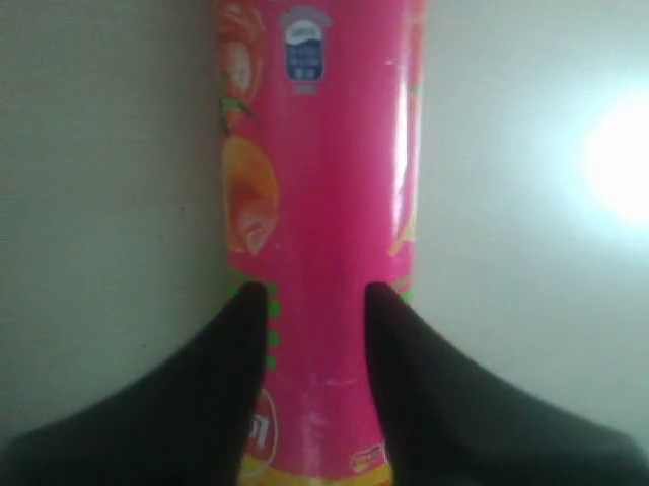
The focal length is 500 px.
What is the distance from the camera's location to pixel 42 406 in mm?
175

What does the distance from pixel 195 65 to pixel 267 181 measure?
0.236 ft

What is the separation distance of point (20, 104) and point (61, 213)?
36 mm

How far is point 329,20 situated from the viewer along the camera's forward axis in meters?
0.124

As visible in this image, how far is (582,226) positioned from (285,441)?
272mm

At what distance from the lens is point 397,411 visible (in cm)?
10.8

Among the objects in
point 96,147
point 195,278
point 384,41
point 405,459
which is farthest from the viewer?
point 195,278

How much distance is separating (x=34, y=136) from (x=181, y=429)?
12.8cm

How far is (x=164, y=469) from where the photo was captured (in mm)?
60

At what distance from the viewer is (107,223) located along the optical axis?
0.175m

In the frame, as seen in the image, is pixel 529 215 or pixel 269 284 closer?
pixel 269 284

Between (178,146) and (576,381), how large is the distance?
33.7 centimetres

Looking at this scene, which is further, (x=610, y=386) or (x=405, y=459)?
(x=610, y=386)

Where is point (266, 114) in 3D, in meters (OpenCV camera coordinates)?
(-0.015, -0.027, 0.130)

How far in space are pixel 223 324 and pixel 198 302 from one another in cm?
10.3

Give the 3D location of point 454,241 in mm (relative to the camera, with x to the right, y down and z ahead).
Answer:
(72, 12, 274)

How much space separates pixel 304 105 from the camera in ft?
0.419

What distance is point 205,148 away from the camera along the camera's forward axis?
18.6cm

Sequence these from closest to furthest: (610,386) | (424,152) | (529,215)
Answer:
(424,152) → (529,215) → (610,386)

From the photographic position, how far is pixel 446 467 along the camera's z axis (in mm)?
82

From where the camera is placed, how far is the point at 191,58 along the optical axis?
178mm

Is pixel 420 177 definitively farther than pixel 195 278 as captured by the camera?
Yes

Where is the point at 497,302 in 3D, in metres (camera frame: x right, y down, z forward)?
(0.106, 0.050, 0.304)
